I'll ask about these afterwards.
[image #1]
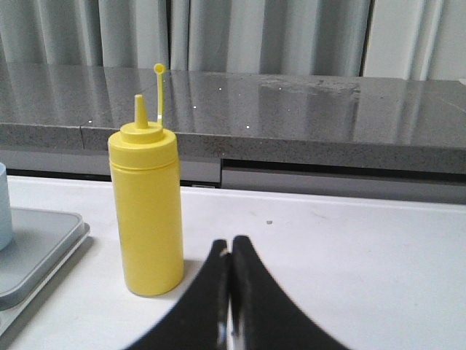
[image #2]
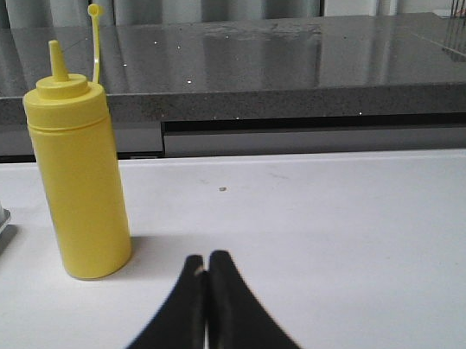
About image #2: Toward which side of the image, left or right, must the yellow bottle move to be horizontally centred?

Right.

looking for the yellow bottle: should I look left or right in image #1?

Left.

